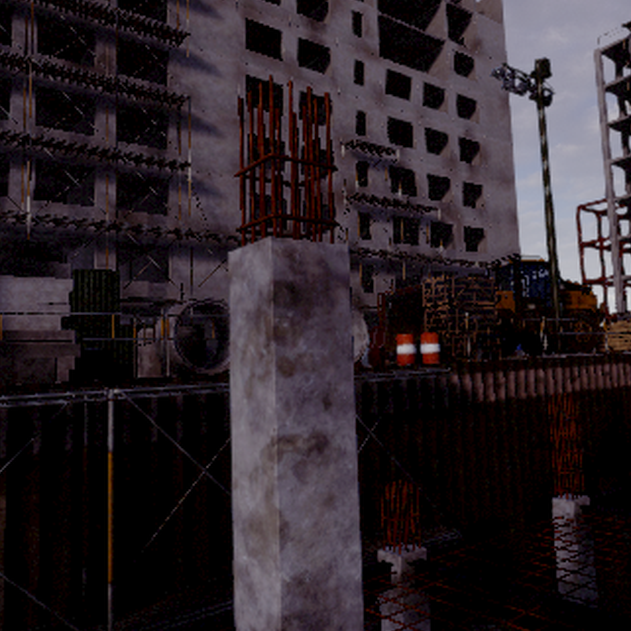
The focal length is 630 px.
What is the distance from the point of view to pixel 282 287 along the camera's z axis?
4.07 m

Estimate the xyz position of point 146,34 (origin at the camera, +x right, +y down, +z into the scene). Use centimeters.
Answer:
(-962, -1678, 3906)

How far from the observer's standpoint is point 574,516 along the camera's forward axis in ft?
43.4

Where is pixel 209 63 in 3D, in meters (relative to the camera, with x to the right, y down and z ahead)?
(-6.39, -16.14, 41.33)

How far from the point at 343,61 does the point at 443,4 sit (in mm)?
14420

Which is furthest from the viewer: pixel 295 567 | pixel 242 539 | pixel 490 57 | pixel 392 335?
pixel 490 57

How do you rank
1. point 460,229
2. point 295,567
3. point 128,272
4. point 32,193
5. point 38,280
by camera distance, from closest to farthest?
point 295,567 → point 38,280 → point 32,193 → point 128,272 → point 460,229

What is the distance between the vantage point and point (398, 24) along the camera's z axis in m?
51.1

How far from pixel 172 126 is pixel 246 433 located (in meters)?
38.3

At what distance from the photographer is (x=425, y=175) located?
166ft

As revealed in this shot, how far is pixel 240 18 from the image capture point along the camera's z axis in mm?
42845

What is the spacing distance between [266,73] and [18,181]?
56.7 ft

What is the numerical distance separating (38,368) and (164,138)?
100 feet

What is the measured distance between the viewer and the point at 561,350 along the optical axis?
21.7m

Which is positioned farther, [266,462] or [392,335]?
[392,335]

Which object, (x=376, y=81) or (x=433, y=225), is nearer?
(x=376, y=81)

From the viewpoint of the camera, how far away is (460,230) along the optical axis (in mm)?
52323

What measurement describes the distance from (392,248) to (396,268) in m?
4.60

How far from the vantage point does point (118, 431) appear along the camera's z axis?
12948mm

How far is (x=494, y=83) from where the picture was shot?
56635 millimetres

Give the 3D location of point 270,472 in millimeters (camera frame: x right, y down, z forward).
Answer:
(-240, 954, 4006)

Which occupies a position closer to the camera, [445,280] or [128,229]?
[445,280]

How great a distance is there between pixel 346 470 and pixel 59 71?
36.9 m
